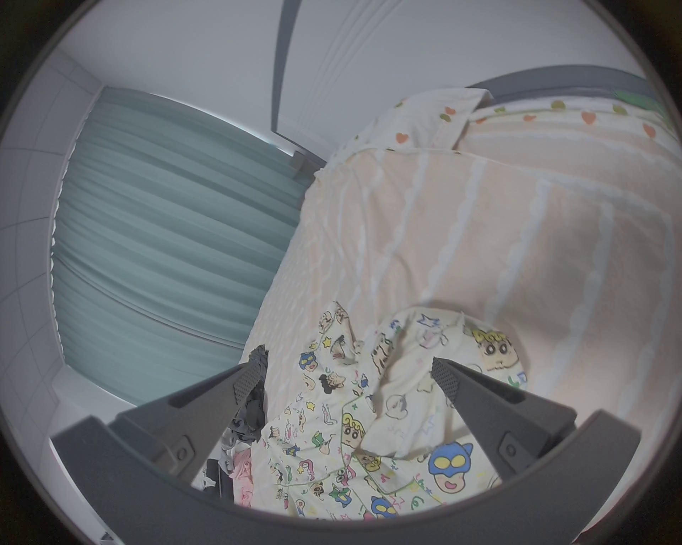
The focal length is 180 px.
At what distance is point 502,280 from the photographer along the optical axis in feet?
0.466

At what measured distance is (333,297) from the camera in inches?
16.17

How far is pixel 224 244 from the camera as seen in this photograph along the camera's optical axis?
4.242 ft

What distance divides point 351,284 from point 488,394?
1.047ft

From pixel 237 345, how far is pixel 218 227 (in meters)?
1.084

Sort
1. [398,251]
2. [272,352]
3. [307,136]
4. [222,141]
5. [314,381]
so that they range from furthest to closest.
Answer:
[222,141] > [307,136] > [272,352] > [314,381] > [398,251]

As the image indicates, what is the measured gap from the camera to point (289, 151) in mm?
1196

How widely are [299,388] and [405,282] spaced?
36.4 centimetres

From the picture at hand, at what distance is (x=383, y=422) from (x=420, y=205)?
27.8cm

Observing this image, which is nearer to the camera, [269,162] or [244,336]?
[269,162]

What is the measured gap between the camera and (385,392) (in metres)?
0.190

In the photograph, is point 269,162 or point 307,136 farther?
point 269,162

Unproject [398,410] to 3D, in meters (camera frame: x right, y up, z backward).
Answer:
(0.064, -0.152, -0.169)

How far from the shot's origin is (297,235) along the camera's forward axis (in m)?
1.030

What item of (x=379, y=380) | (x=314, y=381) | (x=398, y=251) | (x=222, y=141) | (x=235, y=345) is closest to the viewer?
(x=379, y=380)

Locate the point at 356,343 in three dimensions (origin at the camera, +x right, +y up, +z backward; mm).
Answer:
(25, -116, -288)

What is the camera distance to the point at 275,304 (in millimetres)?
907

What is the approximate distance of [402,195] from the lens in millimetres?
246

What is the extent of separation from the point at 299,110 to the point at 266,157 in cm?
78.6

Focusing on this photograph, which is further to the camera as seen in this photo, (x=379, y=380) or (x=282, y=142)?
(x=282, y=142)

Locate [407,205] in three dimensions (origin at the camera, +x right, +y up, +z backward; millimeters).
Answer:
(95, 96, -243)

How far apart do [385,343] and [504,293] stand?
0.430ft

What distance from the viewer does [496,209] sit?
0.506 ft
